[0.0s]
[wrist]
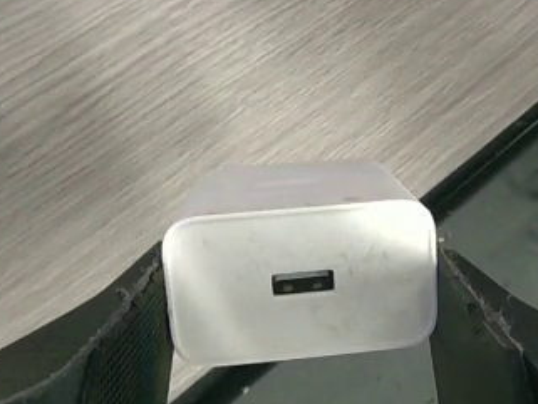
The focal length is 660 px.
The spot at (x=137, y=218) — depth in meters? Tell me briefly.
I'd estimate 0.262 metres.
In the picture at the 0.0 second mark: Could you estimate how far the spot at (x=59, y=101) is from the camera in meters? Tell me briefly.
Looks like 0.239 metres.
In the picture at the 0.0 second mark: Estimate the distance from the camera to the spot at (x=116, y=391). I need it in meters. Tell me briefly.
It's roughly 0.097 metres from the lens.
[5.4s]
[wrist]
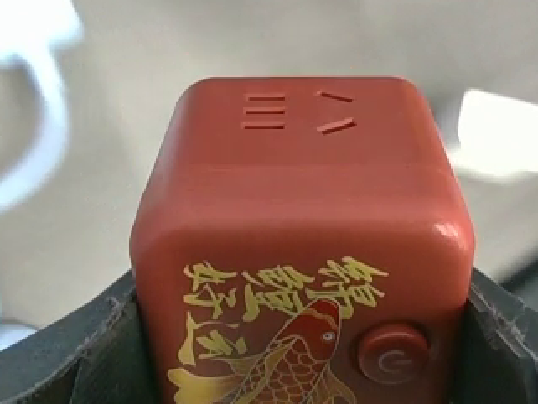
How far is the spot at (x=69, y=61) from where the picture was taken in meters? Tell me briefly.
About 0.309 metres.
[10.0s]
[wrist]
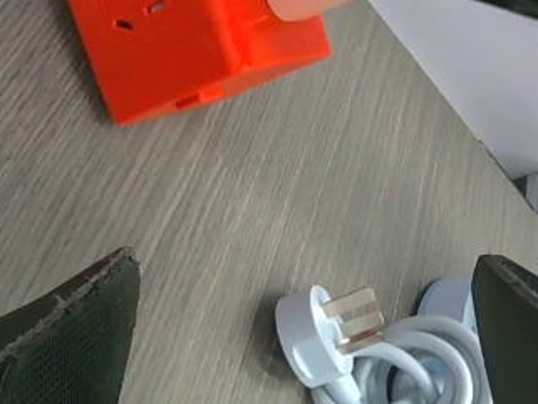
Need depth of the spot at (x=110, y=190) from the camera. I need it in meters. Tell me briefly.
Approximately 0.224 metres.
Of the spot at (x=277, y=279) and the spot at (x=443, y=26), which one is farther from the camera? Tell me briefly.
The spot at (x=443, y=26), I'd say.
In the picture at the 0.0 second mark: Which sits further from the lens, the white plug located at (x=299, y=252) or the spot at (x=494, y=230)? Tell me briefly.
The spot at (x=494, y=230) is more distant.
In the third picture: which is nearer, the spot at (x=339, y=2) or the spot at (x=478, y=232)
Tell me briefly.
The spot at (x=339, y=2) is closer.
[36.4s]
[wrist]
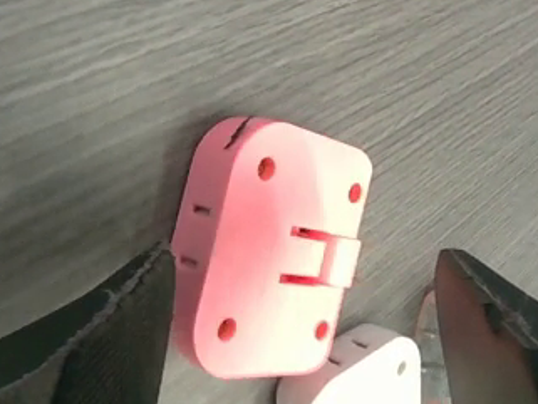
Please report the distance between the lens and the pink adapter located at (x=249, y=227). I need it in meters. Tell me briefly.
Maybe 0.162 metres.
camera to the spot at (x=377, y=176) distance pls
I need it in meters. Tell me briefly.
Maybe 0.218 metres.
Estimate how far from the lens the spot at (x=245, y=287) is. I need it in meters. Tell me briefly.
About 0.165 metres.
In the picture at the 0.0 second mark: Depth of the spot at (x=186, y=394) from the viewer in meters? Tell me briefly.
Roughly 0.293 metres.
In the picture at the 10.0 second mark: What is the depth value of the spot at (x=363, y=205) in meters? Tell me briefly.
Estimated at 0.322 metres.
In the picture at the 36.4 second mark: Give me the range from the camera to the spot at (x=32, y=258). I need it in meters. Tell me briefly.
That's 0.144 metres.
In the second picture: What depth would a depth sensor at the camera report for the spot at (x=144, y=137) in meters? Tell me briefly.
Around 0.325 metres.
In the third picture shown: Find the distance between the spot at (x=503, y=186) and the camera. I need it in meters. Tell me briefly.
Estimated at 0.442 metres.
